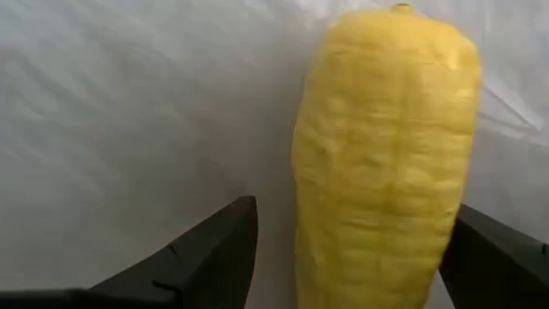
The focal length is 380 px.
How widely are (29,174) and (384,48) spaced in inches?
3.92

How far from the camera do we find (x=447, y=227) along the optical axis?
82mm

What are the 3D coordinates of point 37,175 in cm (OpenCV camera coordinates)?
(-6.5, 0.6, 11.0)

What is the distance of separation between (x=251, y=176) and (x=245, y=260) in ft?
0.098

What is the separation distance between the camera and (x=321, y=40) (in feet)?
0.347

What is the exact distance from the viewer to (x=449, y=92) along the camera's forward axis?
0.074 m

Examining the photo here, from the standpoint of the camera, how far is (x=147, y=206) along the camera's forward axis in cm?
11.6

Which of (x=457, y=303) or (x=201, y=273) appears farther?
(x=457, y=303)

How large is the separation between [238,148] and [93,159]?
0.131 ft

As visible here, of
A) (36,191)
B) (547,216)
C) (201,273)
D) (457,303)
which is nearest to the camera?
(201,273)

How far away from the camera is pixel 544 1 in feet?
0.356

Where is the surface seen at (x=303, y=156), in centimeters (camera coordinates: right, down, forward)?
(0.7, 0.1, 8.8)

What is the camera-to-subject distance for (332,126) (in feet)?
0.264

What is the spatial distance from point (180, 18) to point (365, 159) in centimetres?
6.1

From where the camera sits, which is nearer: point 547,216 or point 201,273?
point 201,273

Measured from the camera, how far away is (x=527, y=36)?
0.365 ft

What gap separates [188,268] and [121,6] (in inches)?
2.75

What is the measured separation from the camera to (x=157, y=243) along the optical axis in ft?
0.393

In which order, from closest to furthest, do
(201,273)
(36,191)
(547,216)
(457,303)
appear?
1. (201,273)
2. (457,303)
3. (36,191)
4. (547,216)

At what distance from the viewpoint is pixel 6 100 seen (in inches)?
4.05

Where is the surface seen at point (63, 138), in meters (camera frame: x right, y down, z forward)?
(-0.057, -0.005, 0.107)

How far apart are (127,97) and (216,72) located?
0.97 inches

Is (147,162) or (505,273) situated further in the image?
(147,162)
